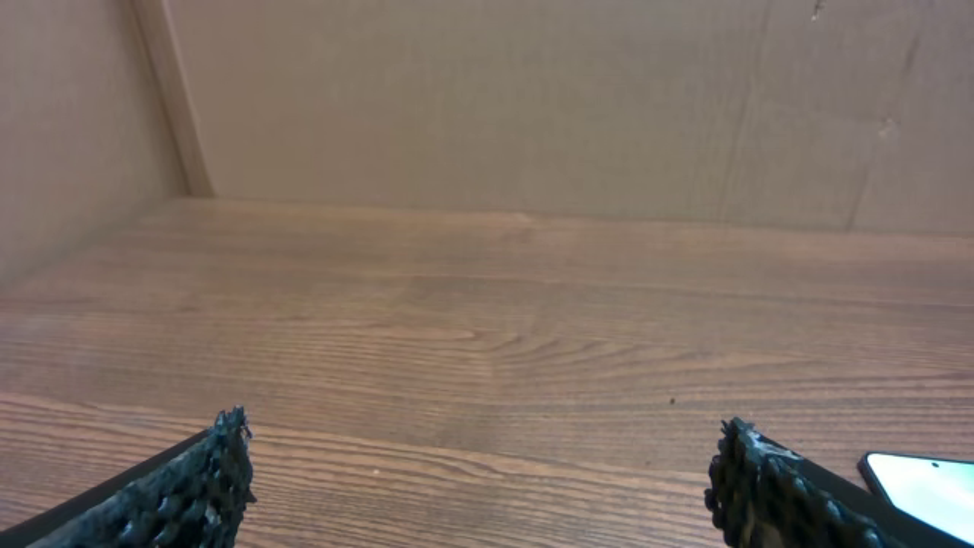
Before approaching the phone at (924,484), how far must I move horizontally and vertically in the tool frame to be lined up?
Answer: right: 9.4 in; down: 5.8 in
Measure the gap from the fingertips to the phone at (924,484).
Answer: 12.0 in
